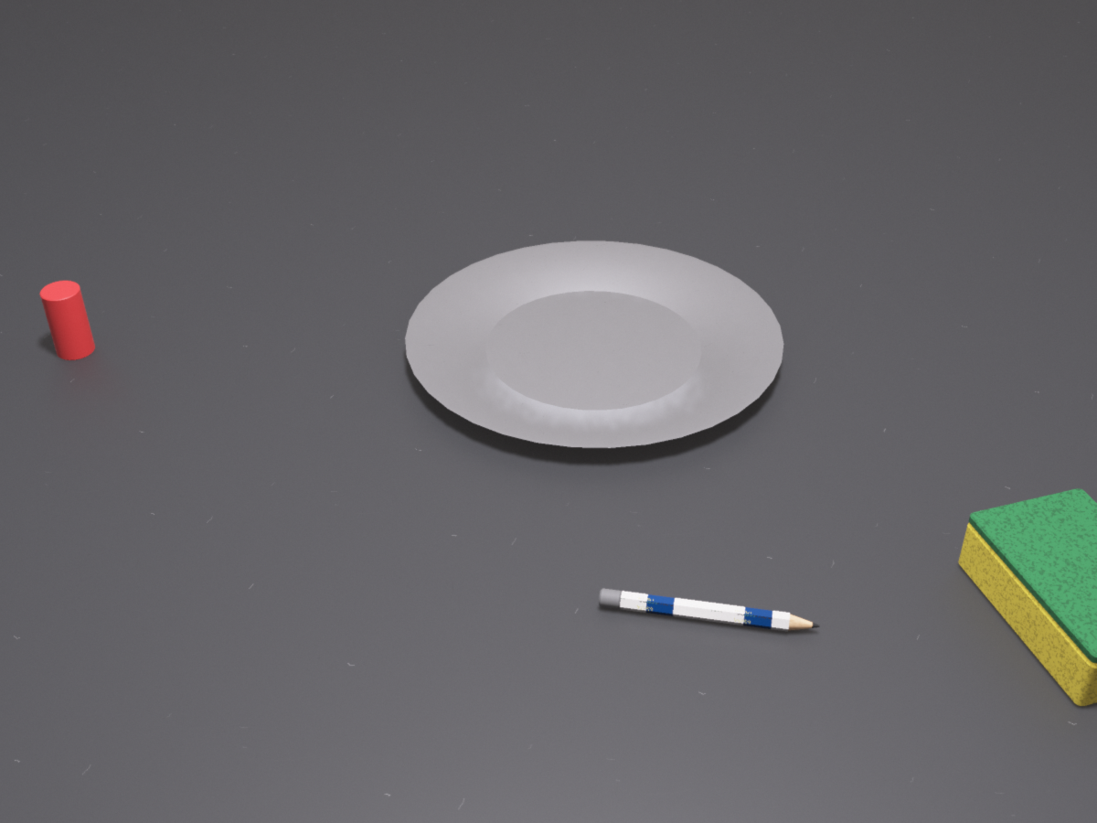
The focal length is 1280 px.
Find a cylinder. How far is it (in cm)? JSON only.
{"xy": [68, 320], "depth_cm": 88.6}
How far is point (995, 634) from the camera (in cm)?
68.7
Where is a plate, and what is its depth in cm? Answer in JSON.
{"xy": [594, 344], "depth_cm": 90.9}
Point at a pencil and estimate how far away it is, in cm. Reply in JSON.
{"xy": [702, 611], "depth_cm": 69.0}
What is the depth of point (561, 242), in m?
1.00
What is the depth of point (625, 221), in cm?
106.5
